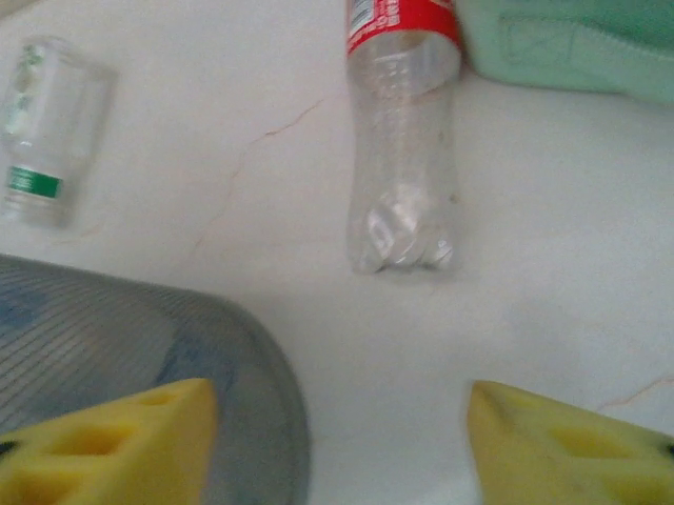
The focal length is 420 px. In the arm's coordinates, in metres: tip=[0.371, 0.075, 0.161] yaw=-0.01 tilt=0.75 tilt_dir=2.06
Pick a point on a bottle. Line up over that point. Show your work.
Bottle: pixel (403, 55)
Going straight down, the gripper lands at: (449, 358)
Error right in the picture ≈ -0.006 m
Error up in the picture ≈ 0.150 m
Picture right, in the arm's axes = (cos(yaw), sin(yaw)) = (cos(-0.01), sin(-0.01)) = (1.000, -0.010)
Picture up, in the arm's axes = (-sin(yaw), cos(yaw)) = (0.010, 1.000)
Move = error right · picture right + error up · picture up = -0.006 · (1.000, -0.010) + 0.150 · (0.010, 1.000) = (-0.005, 0.150) m
Target = tip + move = (0.371, 0.075) + (-0.005, 0.150) = (0.366, 0.225) m
Length of the move = √((-0.005)² + 0.150²) = 0.150 m
Lined up to begin with (within 0.02 m)? 0.150 ≥ 0.02, so no
